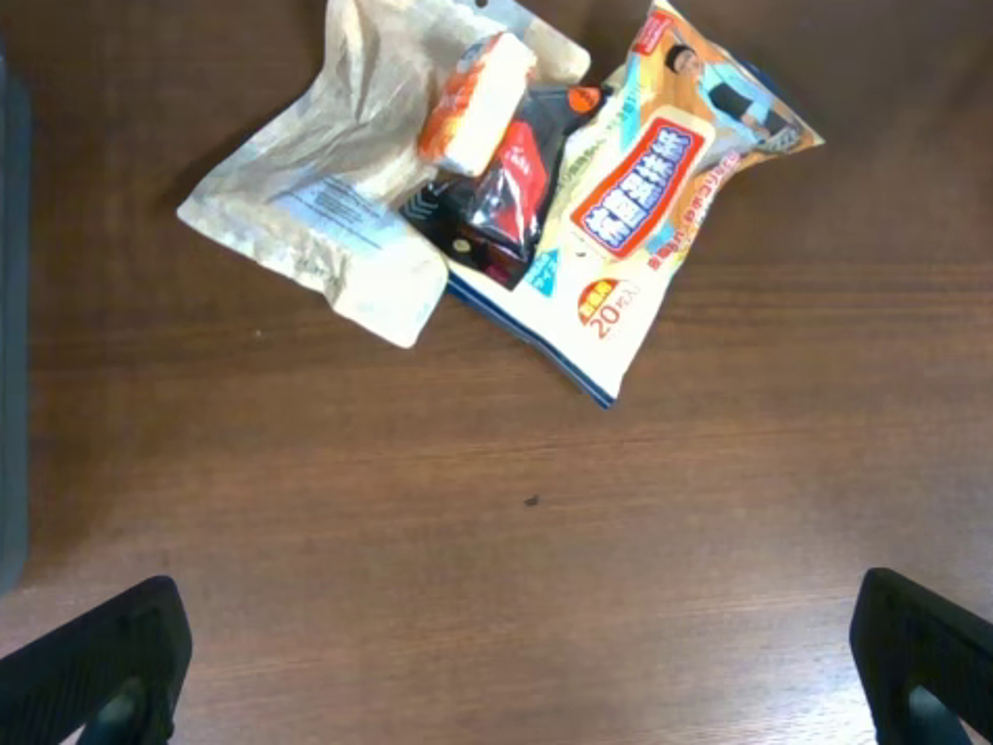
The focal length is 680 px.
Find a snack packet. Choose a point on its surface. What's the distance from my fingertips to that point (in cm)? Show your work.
Where the fingertips would meet: pixel (519, 610), depth ≈ 9.5 cm
Snack packet: pixel (693, 122), depth ≈ 38.4 cm
Forward = object depth - fingertip depth = 38.4 - 9.5 = 28.9 cm
Right of the fingertips ≈ 9.6 cm
Down from the fingertips ≈ -17.5 cm
Straight-line distance = √(forward² + right² + down²) = √(28.9² + 9.6² + (-17.5)²) = 35.1 cm
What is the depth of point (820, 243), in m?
0.439
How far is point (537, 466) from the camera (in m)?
0.403
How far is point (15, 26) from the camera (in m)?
0.419
